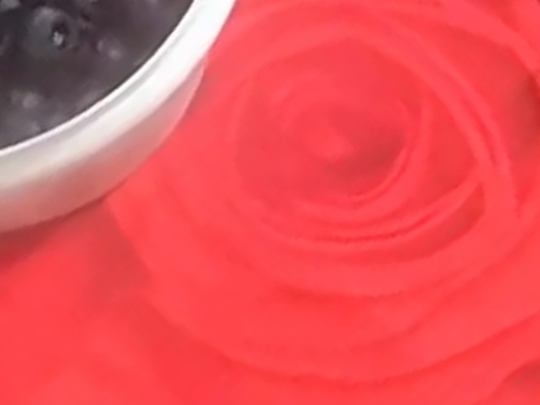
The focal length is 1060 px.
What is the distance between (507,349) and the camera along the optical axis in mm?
310

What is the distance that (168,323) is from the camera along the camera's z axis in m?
0.311

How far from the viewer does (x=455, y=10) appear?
34.4 centimetres

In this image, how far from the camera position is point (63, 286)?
1.017ft

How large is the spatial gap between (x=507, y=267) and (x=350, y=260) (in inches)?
1.82

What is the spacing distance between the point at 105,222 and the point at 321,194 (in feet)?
0.216

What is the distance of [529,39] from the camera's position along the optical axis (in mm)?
343

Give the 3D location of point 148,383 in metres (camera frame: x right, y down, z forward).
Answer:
(-0.035, 0.052, 0.306)

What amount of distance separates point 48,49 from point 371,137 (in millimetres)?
104

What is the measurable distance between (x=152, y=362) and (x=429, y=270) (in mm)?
86

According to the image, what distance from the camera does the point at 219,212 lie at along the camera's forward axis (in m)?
0.321

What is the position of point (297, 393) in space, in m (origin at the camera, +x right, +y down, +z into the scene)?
(0.008, 0.055, 0.307)

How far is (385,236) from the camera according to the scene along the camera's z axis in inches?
12.63

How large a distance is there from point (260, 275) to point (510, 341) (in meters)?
0.075

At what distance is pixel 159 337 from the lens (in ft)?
1.016

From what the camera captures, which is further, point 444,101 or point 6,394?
point 444,101

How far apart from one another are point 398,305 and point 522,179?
5.5cm

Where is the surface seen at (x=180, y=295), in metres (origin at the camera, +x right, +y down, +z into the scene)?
(-0.026, 0.027, 0.313)

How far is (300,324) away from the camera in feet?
1.028
